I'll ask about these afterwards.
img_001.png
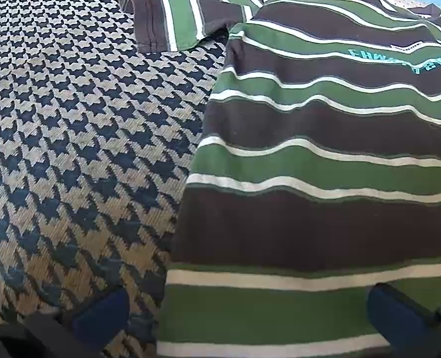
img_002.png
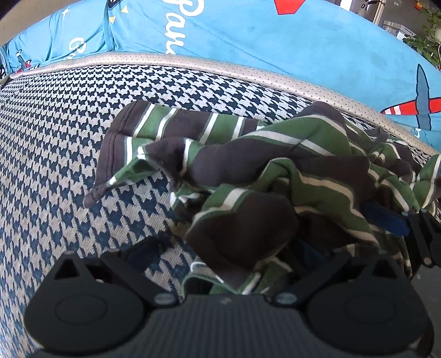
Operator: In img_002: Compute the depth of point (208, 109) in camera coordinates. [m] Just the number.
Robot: 0.232
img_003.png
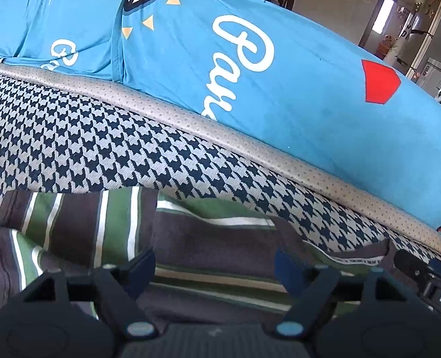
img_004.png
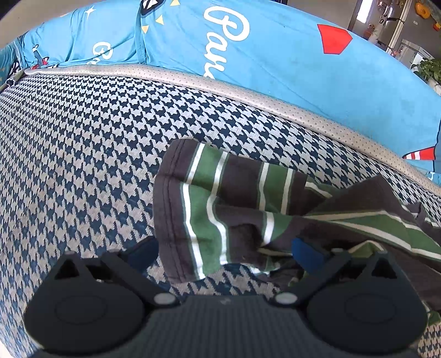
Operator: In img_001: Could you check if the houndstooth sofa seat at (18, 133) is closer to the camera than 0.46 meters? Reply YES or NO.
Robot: YES.
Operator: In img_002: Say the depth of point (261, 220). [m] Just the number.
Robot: 0.112
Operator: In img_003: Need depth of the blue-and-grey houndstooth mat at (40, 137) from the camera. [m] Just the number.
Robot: 0.245
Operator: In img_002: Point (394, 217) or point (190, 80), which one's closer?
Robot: point (394, 217)
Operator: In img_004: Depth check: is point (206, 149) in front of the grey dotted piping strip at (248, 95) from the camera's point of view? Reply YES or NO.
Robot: YES.
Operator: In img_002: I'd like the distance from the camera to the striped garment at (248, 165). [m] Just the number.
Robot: 0.152
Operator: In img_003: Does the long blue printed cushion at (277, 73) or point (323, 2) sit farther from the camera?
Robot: point (323, 2)
